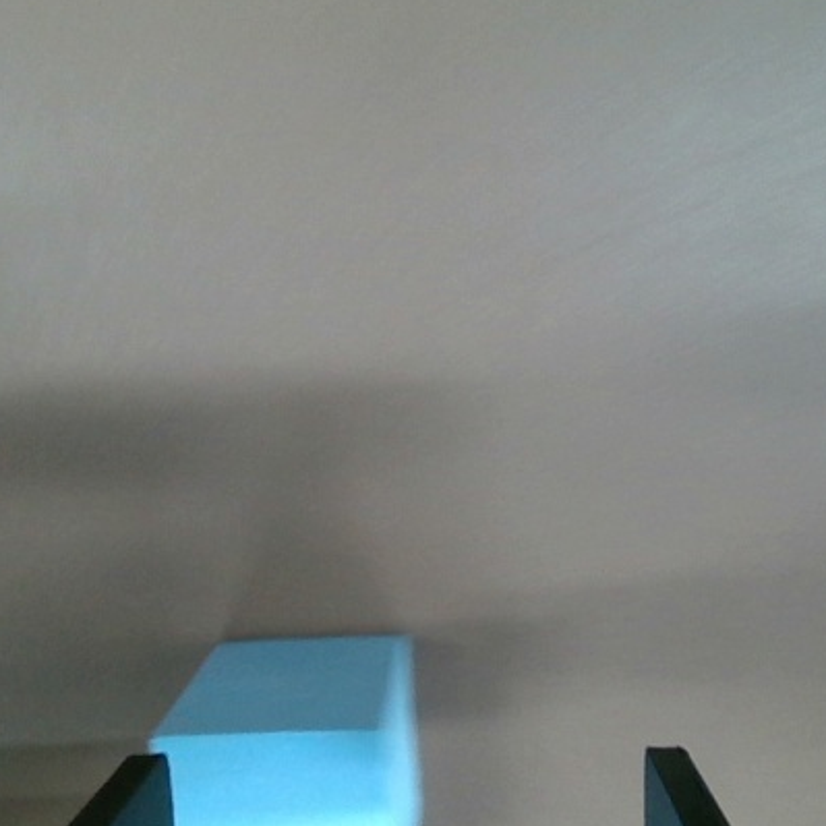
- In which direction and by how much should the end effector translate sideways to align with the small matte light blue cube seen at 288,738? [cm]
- Best guess: 3.1 cm to the left.
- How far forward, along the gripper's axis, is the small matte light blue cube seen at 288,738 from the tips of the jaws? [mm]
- 31 mm along the approach axis.
